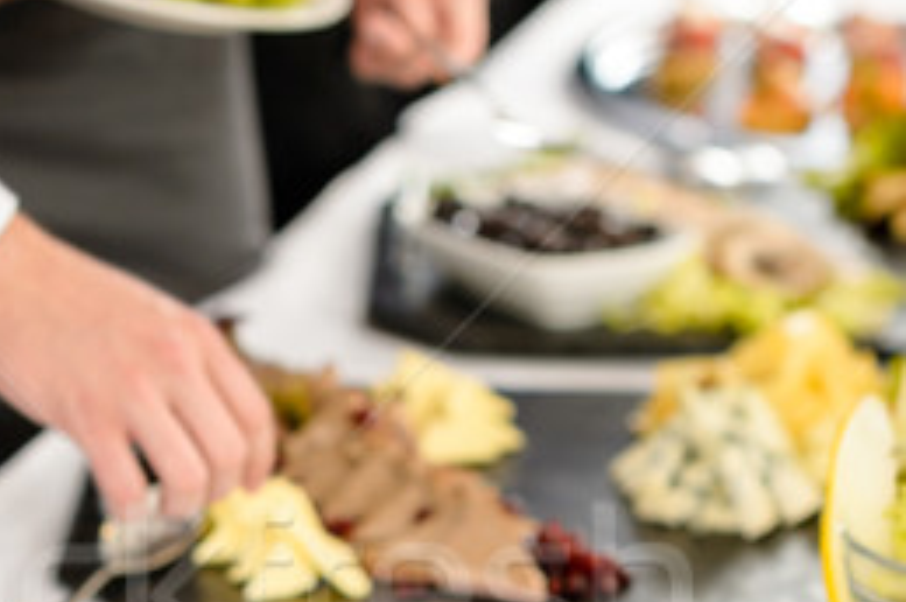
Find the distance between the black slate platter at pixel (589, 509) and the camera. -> Approximately 1983 mm
